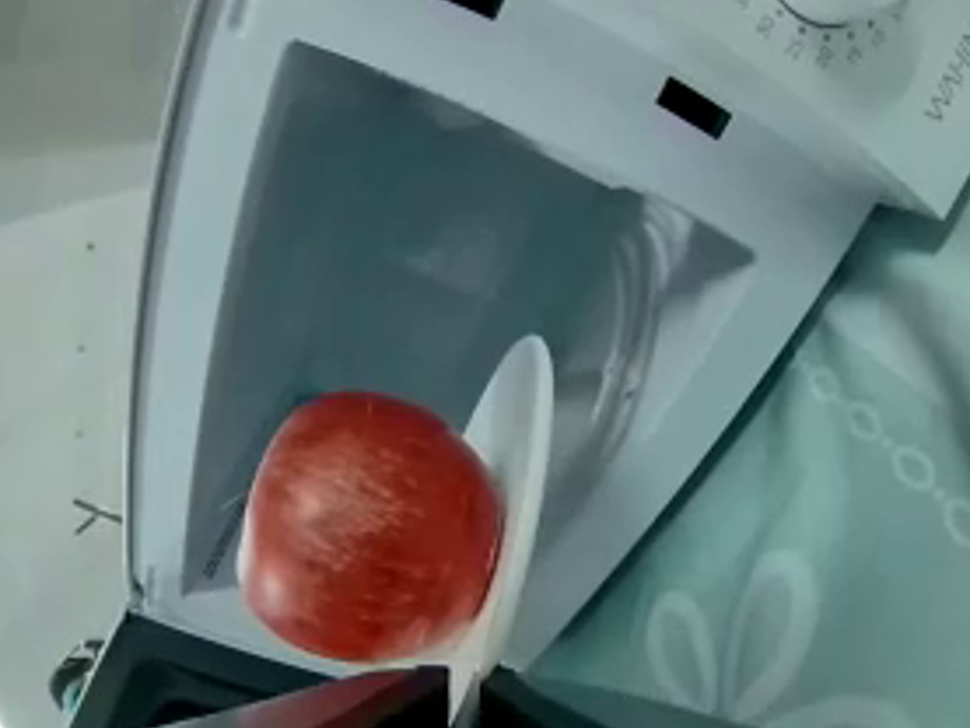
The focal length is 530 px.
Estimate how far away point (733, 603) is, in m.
0.195
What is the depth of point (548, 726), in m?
0.082
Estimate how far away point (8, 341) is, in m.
2.858
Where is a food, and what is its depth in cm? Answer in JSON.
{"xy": [372, 516], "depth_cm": 14.1}
